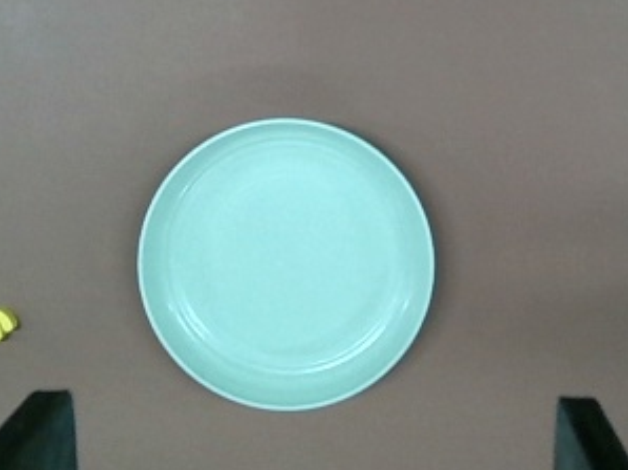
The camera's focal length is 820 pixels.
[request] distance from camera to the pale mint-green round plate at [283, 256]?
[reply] 56.7 centimetres
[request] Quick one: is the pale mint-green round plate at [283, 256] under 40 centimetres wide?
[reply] yes
